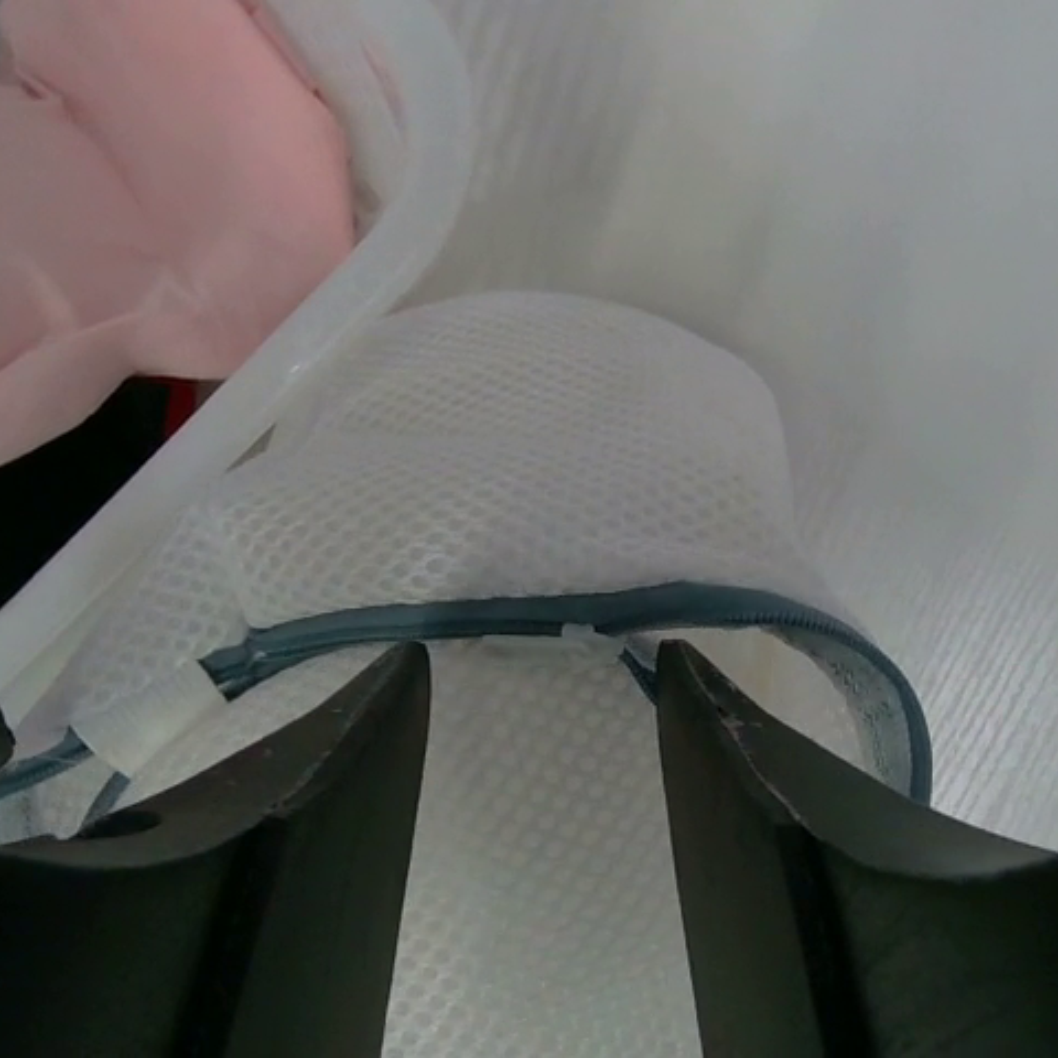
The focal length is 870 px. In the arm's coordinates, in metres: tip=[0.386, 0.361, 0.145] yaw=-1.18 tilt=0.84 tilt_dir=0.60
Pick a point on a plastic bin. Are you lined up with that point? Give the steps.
Plastic bin: pixel (382, 56)
Spot straight below the gripper: (547, 647)
Offset right in the image ≈ -0.037 m
Offset up in the image ≈ 0.114 m
Image right, in the arm's axes = (cos(yaw), sin(yaw)) = (cos(-1.18), sin(-1.18)) = (0.381, -0.925)
Image up, in the arm's axes = (-sin(yaw), cos(yaw)) = (0.925, 0.381)
Move = offset right × image right + offset up × image up = -0.037 × (0.381, -0.925) + 0.114 × (0.925, 0.381) = (0.091, 0.078) m
New position = tip + move = (0.386, 0.361) + (0.091, 0.078) = (0.477, 0.439) m
Distance to move = √(0.091² + 0.078²) = 0.120 m
Lined up (within 0.02 m)? 0.120 ≥ 0.02, so no
